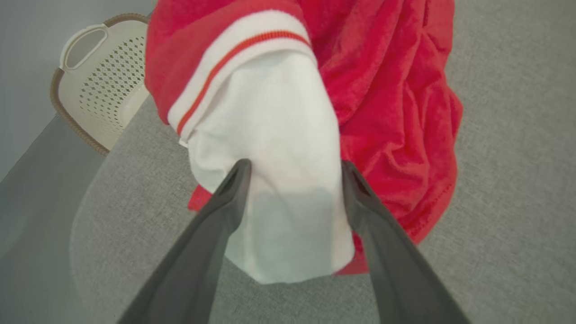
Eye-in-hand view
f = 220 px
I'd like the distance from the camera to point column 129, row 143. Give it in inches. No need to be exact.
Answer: 6 in
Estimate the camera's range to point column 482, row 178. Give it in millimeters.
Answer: 124 mm
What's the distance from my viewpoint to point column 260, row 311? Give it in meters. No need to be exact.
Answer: 0.12 m
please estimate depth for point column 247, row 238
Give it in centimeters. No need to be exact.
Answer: 10 cm
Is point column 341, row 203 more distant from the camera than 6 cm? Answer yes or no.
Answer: yes
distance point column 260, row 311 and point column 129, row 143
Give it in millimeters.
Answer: 142 mm
